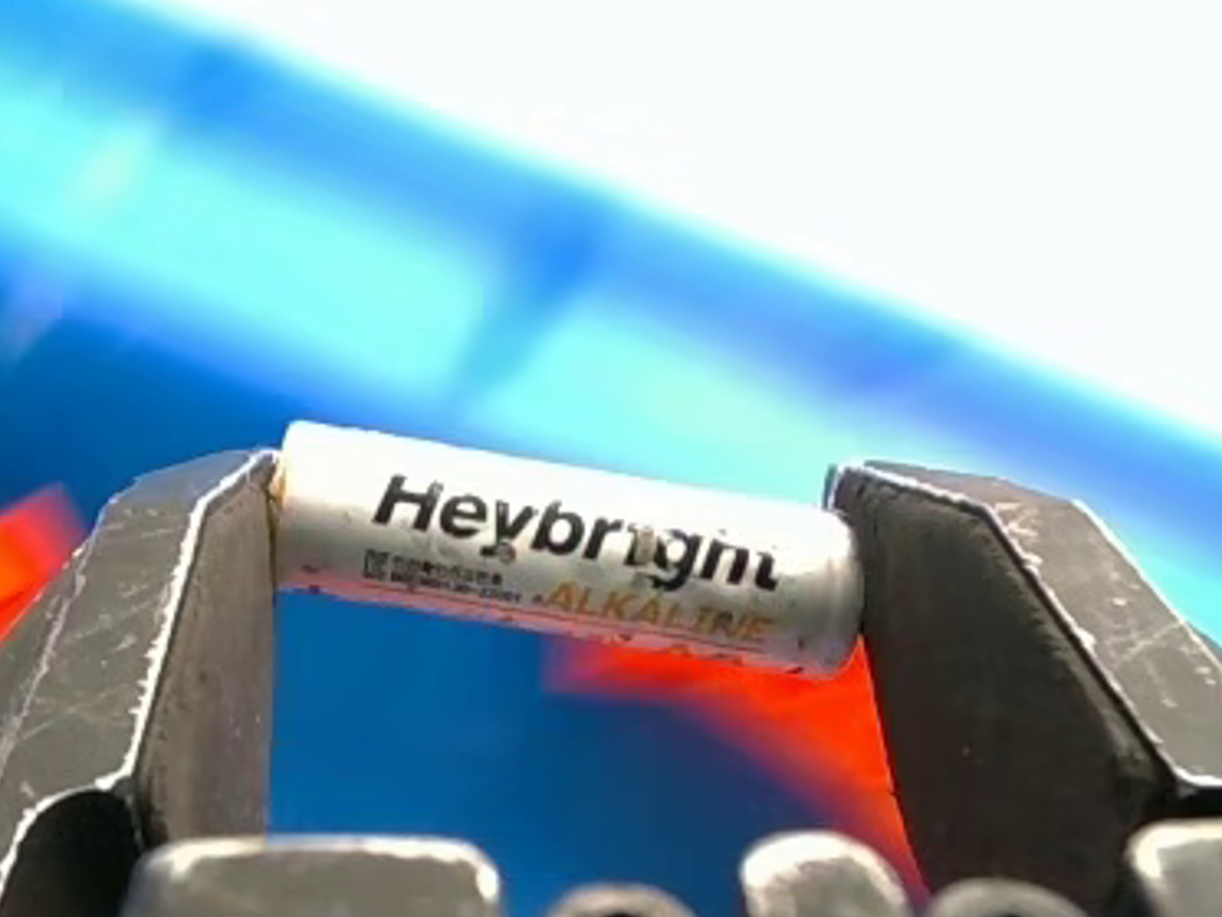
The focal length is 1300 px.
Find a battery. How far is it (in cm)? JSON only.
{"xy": [566, 550], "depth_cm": 10.1}
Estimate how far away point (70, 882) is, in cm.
6.2
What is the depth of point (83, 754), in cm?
6.3
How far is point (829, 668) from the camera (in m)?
0.104
